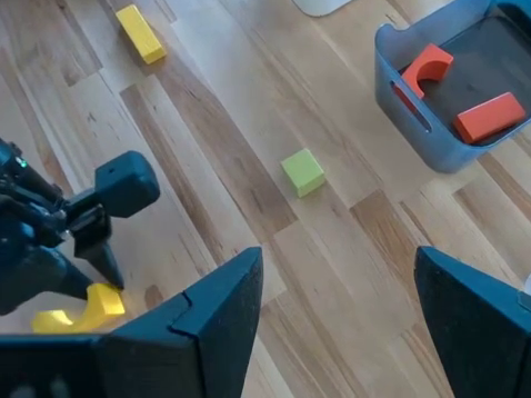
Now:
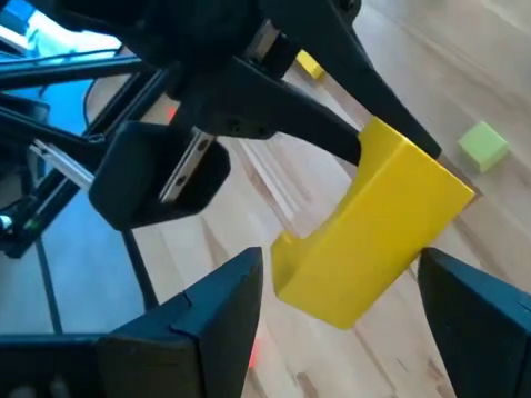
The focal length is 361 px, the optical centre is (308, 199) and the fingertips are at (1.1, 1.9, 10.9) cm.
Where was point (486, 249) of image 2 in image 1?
[294, 275]
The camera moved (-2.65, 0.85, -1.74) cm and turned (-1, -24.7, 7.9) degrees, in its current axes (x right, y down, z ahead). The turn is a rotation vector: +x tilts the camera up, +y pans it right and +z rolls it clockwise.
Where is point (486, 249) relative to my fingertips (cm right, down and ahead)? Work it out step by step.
Same point in image 1: (294, 275)
Lens distortion: small, but there's too little parallax to triangulate reliably
Depth by eye ≈ 32.7 cm
Right of the camera = (x − centre x) × depth / focal length = (486 − 308) × 32.7 / 361 = 16.1 cm
Down from the camera = (y − centre y) × depth / focal length = (249 − 199) × 32.7 / 361 = 4.5 cm
Offset = (right, down, depth) − fingertips = (16.1, 4.5, 32.7) − (1.1, 1.9, 10.9) = (15.0, 2.6, 21.8) cm
If I closed now, would that point be between the fingertips? no
